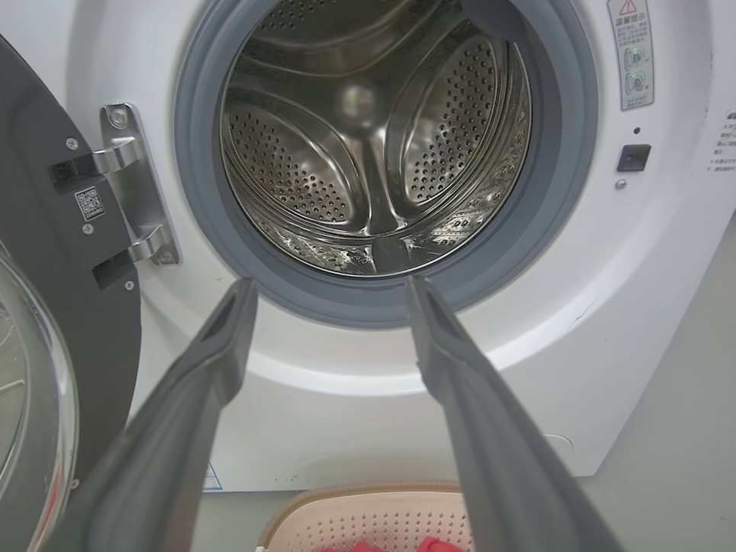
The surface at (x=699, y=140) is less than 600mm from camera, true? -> yes
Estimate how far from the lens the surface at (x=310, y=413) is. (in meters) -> 0.45m
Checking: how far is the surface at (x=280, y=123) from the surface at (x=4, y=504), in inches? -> 24in
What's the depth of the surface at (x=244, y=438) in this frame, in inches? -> 19in
